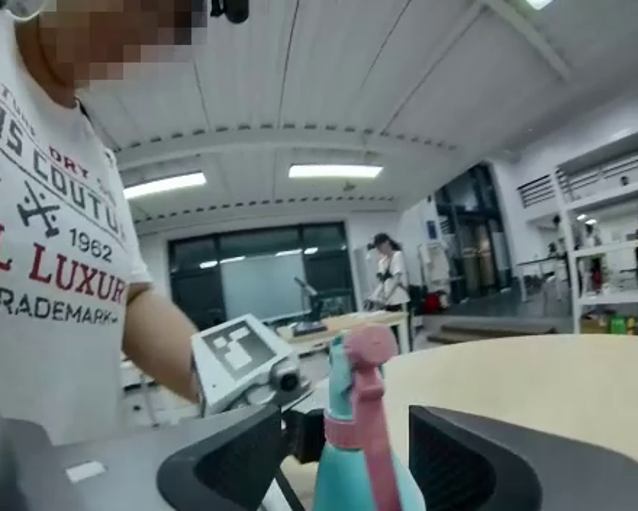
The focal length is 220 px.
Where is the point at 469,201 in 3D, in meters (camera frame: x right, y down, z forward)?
(3.715, -1.508, 4.842)

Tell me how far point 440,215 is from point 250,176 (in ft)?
13.444

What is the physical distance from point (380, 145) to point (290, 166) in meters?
1.106

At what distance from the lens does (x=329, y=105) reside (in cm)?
209.0

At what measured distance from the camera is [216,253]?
402.5cm

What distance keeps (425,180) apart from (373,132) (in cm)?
159.5

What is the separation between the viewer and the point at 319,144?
94.46 inches

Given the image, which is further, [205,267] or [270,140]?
[205,267]

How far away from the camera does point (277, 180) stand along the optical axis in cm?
337.5

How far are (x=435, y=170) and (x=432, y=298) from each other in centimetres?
241.4

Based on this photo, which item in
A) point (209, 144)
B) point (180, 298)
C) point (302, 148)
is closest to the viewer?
point (209, 144)

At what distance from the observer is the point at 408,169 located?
3.370m

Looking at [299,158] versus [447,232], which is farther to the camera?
[447,232]

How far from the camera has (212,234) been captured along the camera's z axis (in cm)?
407.5

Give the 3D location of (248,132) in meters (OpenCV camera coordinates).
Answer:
(-0.747, -1.307, 2.220)

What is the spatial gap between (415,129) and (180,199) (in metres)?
3.477

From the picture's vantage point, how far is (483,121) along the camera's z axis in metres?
2.214

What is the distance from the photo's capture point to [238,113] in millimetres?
2005

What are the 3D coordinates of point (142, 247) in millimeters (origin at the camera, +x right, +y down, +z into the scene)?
(-3139, -254, 3449)

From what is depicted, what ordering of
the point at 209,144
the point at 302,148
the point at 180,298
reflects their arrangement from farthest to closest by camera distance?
the point at 180,298 → the point at 302,148 → the point at 209,144

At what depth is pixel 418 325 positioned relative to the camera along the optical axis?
3.848 meters

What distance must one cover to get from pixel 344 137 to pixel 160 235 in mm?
3435

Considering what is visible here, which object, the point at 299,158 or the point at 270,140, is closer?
the point at 270,140
